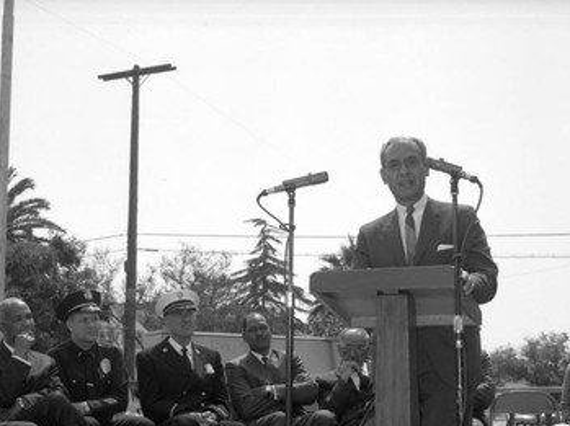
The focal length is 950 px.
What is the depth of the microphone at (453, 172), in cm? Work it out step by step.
Edge pixels: (426, 160), (480, 182)
Physical span across the line of sight ≈ 20.0 cm
Span in pixels = sqrt((480 - 426)^2 + (182 - 160)^2) = 58 px
Depth = focal length * physical span / span in pixels = 950 * 20.0 / 58 = 327.6 cm
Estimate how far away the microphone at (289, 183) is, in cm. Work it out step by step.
Edge pixels: (258, 194), (329, 175)
Physical span across the line of sight ≈ 28.1 cm
Span in pixels = sqrt((329 - 258)^2 + (194 - 175)^2) = 73 px
Depth = focal length * physical span / span in pixels = 950 * 28.1 / 73 = 365.7 cm
